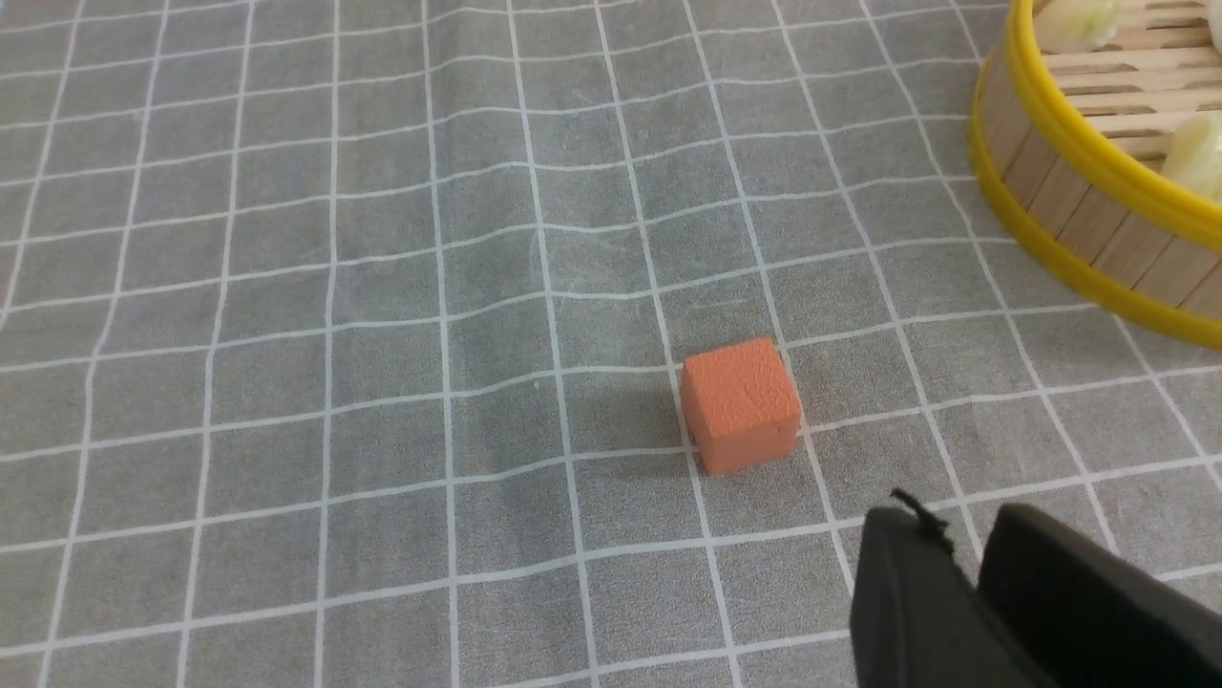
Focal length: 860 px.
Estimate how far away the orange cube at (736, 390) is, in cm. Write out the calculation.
Physical size ≈ 4.7 cm
Edge pixels: (724, 348), (757, 463)
Apparent size = √((757 − 724)² + (463 − 348)²) = 120 px
Distance = focal length × physical size / apparent size = 860 × 4.7 / 120 = 33.7 cm
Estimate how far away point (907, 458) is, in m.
0.336
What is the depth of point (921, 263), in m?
0.382
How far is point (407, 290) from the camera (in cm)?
38.5
